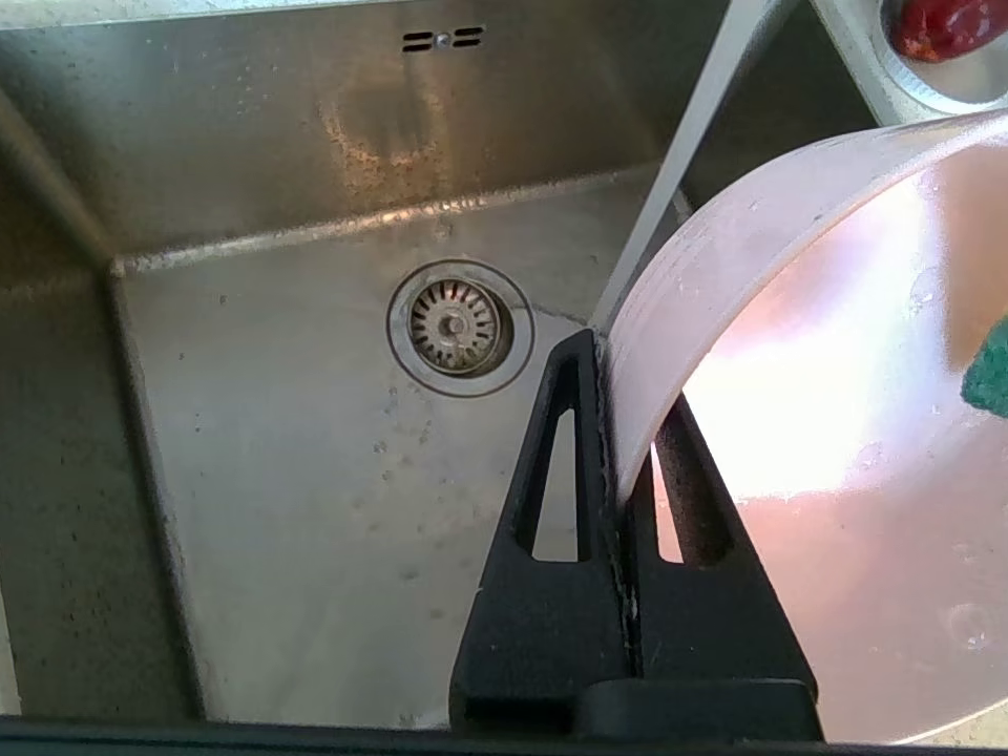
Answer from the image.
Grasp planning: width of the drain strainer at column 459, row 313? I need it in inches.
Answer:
4.5 in
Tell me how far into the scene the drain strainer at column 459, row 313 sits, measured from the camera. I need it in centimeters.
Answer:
54.6 cm
